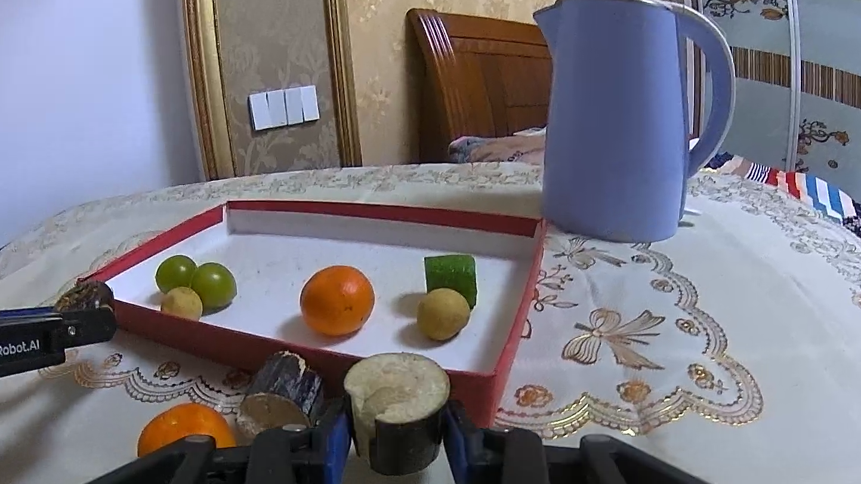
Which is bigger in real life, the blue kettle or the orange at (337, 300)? the blue kettle
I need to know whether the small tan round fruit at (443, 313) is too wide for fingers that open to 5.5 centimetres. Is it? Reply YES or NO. NO
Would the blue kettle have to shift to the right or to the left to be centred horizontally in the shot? left
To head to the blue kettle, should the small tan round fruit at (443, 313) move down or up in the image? up
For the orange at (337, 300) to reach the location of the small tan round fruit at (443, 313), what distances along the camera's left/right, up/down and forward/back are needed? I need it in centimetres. 5.8 centimetres right, then 0.7 centimetres down, then 0.2 centimetres back
